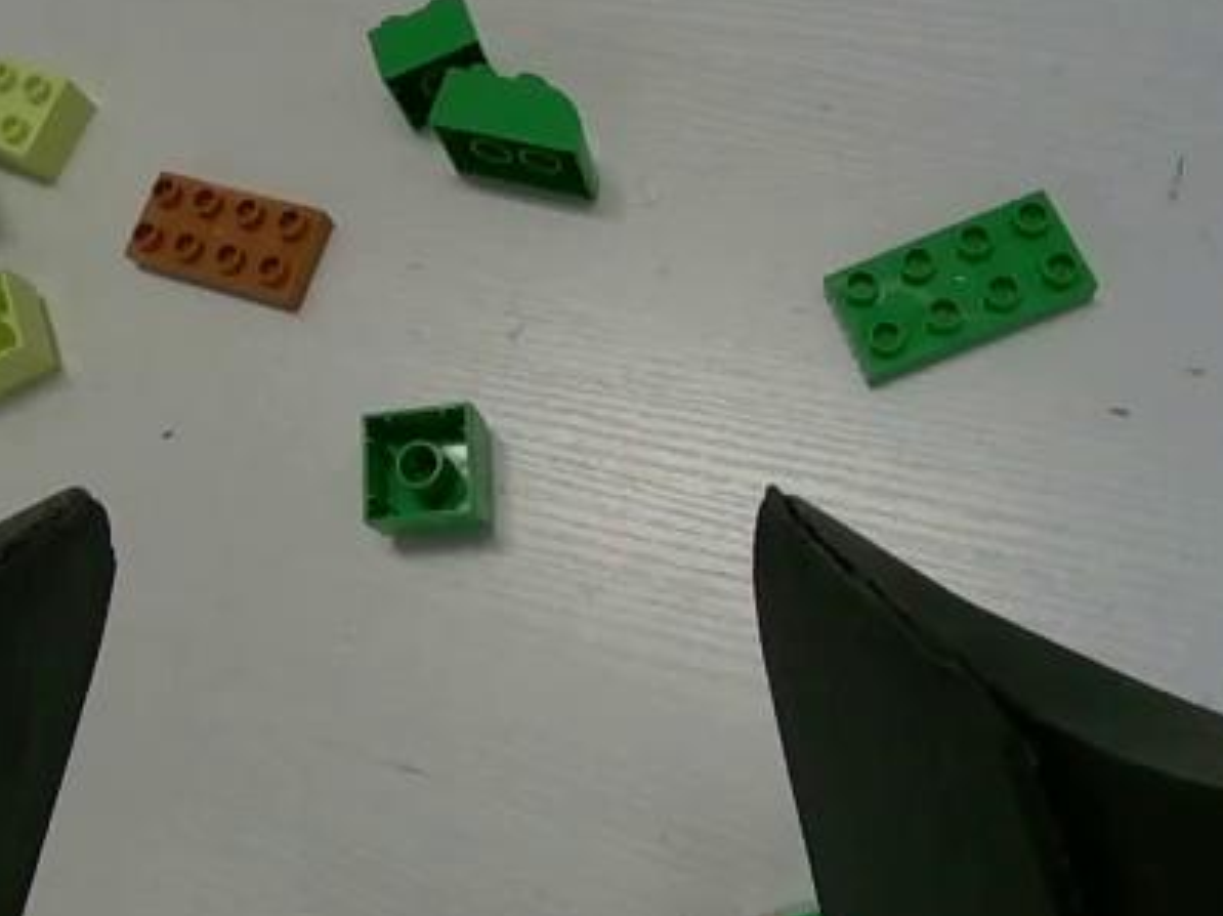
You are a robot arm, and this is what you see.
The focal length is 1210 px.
Operator: To stop the dark green lego at pixel (428,456) from being pushed sideways into the orange-brown lego at pixel (210,235), which side of the dark green lego at pixel (428,456) should a stopper go on, right or left, as the camera sees it?
Robot: Left.
Operator: In the camera image, which way does the gripper travel when it goes straight from the orange-brown lego at pixel (210,235) over to the dark green lego at pixel (428,456): right or left?
Robot: Right.
Operator: Which of the dark green lego at pixel (428,456) or the orange-brown lego at pixel (210,235) sits with a smaller gap to the image's lower border?
Robot: The dark green lego.
